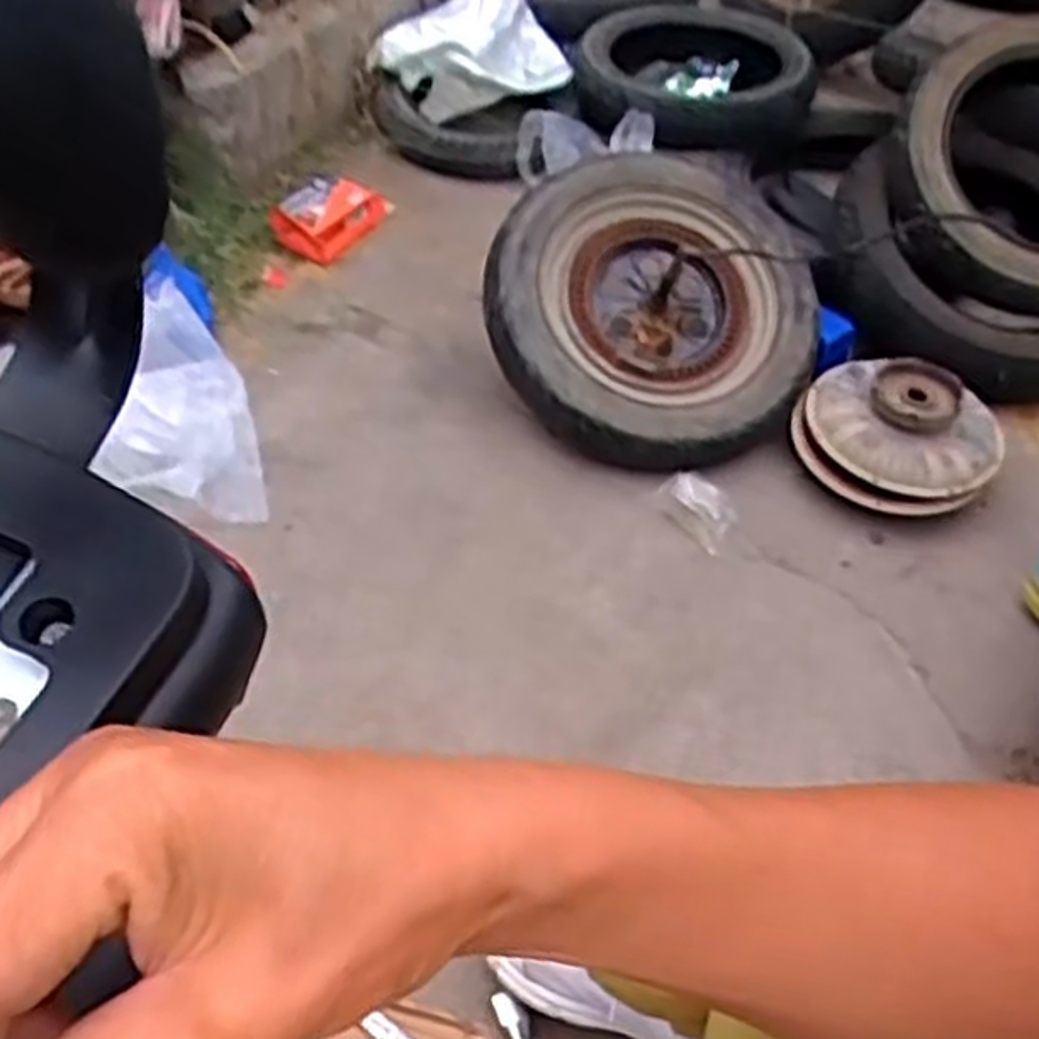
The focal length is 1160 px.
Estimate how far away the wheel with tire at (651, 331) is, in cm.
126.5
